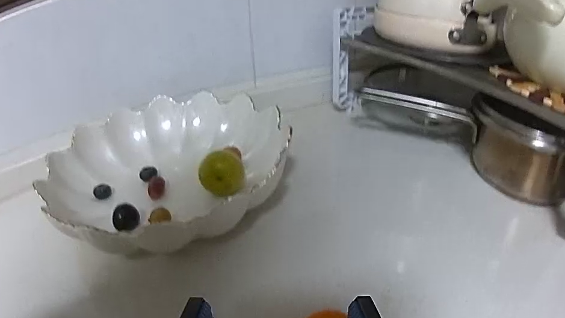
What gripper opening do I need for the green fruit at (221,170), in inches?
About 1.9 in.
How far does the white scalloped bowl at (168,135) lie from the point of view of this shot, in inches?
About 18.8 in.
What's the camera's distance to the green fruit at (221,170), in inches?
About 14.7 in.
